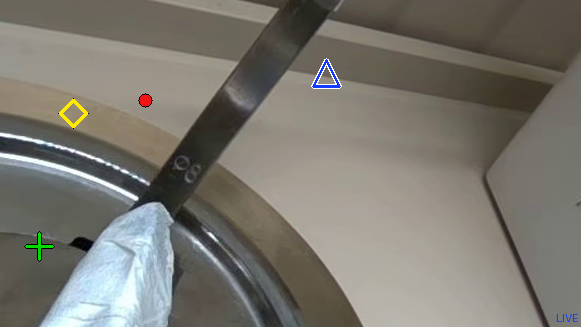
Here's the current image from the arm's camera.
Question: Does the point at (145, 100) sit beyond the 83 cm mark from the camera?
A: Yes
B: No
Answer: B: No

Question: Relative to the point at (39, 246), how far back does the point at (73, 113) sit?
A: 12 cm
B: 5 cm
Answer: B: 5 cm

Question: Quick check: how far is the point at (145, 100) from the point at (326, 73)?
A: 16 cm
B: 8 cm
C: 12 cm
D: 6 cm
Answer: C: 12 cm

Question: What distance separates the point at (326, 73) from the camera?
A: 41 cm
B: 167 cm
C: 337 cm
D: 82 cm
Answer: A: 41 cm

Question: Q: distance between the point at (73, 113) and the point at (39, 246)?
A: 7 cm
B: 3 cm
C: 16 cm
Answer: A: 7 cm

